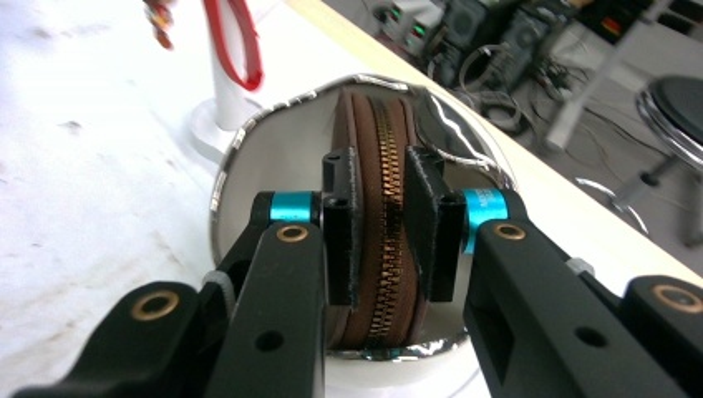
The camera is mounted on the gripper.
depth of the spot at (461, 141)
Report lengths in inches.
4.8
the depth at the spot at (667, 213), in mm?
1287
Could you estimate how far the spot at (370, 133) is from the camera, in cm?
11.7
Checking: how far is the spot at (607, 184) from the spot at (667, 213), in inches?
8.7
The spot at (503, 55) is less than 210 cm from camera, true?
yes
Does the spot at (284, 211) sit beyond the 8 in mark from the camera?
no
